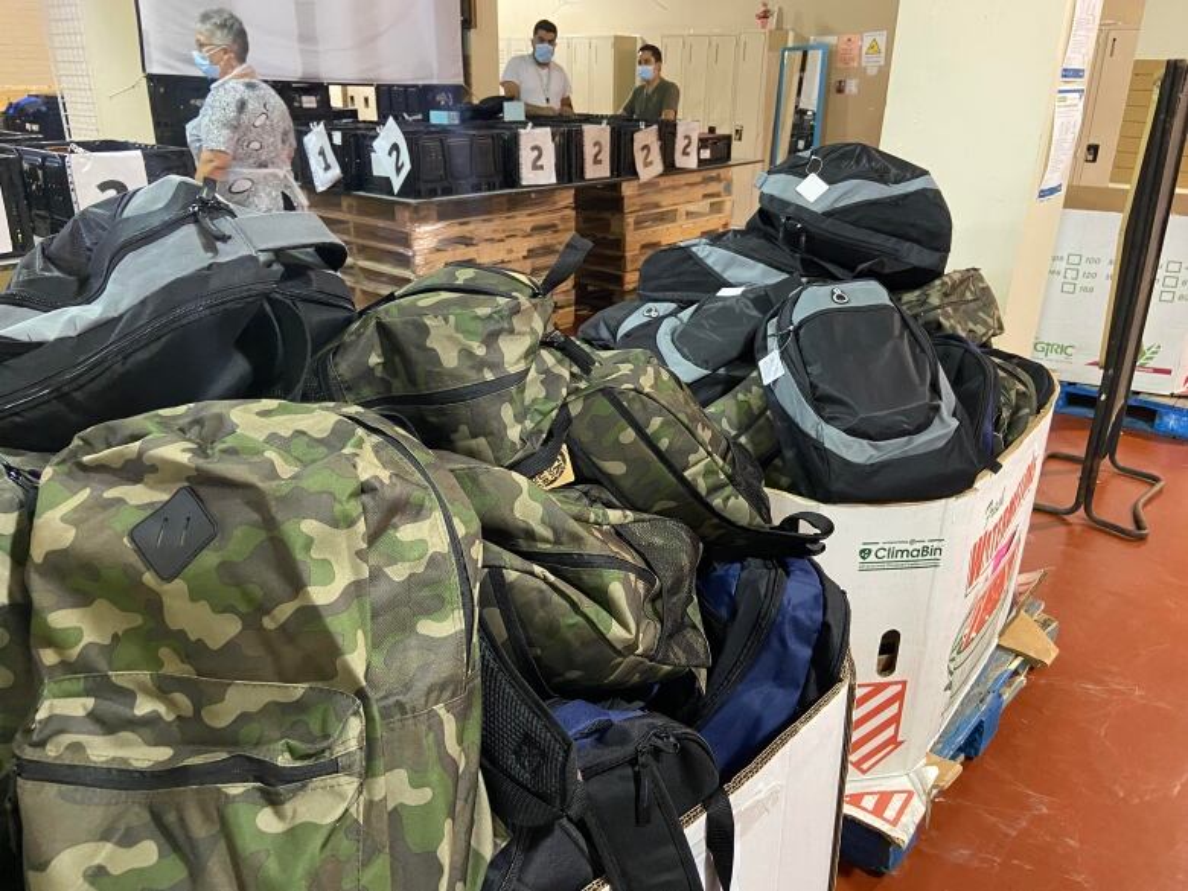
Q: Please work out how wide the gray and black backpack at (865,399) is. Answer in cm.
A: 34.4 centimetres.
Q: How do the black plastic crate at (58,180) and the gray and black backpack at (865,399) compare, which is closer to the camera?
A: The gray and black backpack.
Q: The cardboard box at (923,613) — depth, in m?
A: 2.740 metres.
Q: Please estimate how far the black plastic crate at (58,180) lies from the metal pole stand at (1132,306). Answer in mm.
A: 3083 millimetres.
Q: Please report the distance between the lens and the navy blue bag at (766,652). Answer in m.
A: 2.135 metres.
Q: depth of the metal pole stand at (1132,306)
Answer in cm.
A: 399.9 centimetres.
